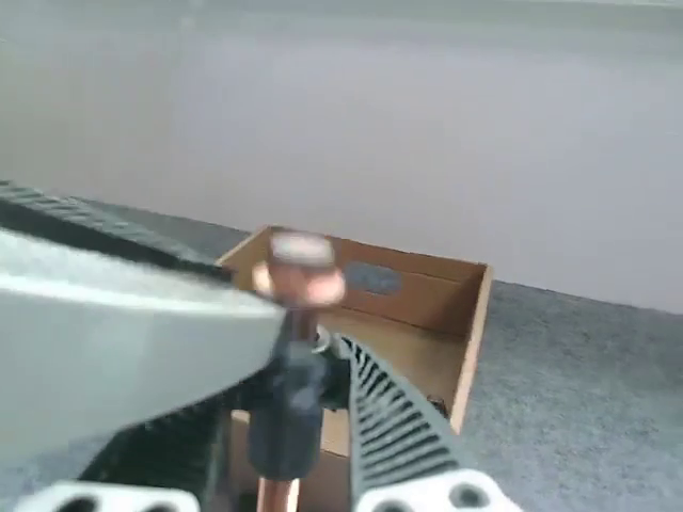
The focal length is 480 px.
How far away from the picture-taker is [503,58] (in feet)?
1.237

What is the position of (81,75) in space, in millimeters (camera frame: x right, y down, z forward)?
(-274, -186, 529)

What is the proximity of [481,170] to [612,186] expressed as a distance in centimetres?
10.0

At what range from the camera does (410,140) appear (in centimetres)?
42.9

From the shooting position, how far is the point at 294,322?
0.108m

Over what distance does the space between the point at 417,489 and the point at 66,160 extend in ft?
2.076

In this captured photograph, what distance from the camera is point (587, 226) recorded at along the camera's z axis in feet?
1.324

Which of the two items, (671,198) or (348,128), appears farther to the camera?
(348,128)

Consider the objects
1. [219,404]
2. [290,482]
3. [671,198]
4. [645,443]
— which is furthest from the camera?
[671,198]

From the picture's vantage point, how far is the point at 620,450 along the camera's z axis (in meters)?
0.275

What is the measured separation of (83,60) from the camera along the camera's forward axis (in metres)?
0.522

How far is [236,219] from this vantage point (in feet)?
1.739

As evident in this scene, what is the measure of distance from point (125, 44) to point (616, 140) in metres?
0.461

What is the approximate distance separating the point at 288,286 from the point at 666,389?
32.5cm

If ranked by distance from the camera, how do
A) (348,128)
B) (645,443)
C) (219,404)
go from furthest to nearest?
1. (348,128)
2. (645,443)
3. (219,404)

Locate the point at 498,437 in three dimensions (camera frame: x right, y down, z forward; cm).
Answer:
(9.6, 11.2, 28.5)

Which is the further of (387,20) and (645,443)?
(387,20)

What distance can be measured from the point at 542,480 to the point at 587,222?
0.226m

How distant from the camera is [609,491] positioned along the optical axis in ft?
0.827

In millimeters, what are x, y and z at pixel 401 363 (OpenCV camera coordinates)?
(48, 83, 343)

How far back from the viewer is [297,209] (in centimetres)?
49.8

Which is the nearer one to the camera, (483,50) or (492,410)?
(492,410)

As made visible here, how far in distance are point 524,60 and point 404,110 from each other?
0.327 feet
